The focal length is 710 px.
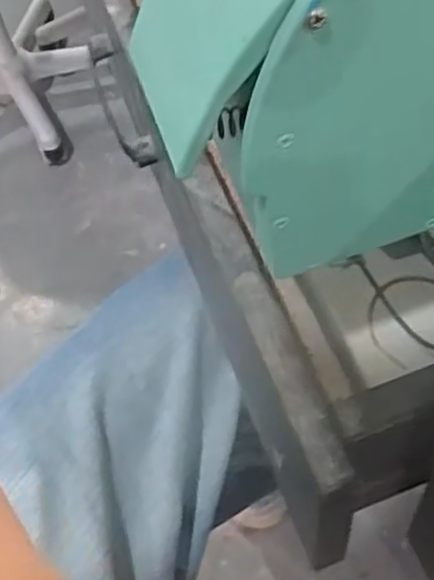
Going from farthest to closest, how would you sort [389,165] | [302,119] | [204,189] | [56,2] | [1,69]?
[56,2] → [1,69] → [204,189] → [389,165] → [302,119]

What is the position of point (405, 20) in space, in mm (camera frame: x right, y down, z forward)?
(50, -71, 180)

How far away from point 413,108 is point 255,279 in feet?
0.364

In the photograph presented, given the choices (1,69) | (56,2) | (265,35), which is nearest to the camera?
(265,35)

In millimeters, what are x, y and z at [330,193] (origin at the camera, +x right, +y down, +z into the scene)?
(37, -32, 233)

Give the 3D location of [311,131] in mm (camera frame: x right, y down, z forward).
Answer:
(28, -46, 204)

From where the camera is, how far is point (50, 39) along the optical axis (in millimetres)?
1484

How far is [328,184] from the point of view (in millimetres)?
229

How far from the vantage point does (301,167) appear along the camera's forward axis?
0.713ft

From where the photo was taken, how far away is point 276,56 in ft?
0.594

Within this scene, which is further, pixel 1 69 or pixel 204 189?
pixel 1 69

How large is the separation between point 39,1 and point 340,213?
145.9 centimetres

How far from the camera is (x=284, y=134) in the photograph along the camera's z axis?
20.2 centimetres

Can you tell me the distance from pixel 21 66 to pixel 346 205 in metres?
1.326

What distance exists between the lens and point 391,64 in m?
0.192

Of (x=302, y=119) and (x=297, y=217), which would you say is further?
(x=297, y=217)

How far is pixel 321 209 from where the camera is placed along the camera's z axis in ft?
0.782

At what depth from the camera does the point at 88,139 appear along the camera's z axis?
1430 millimetres

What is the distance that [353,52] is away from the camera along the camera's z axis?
0.602ft

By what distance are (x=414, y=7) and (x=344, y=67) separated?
0.076 ft

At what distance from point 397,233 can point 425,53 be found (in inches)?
3.28

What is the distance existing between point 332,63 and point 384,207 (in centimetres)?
7.8
